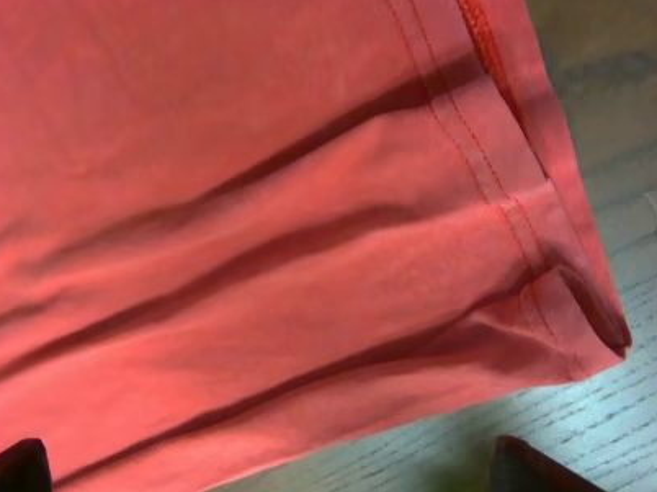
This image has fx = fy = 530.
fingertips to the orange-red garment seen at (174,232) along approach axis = 0.152 m
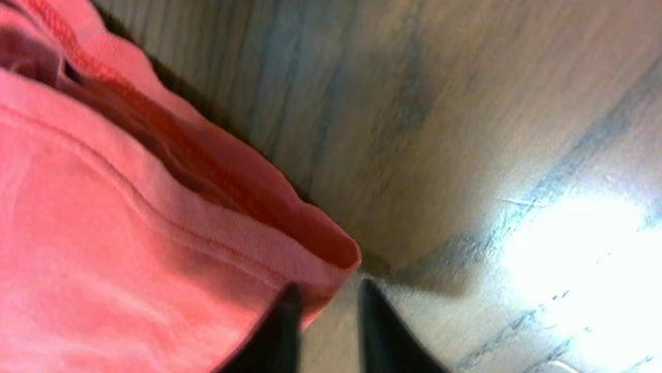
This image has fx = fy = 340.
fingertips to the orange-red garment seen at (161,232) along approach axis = 0.014 m
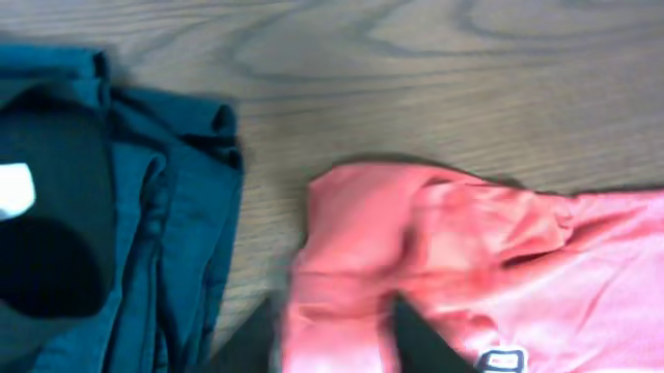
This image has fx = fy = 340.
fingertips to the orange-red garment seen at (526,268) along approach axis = 0.132 m
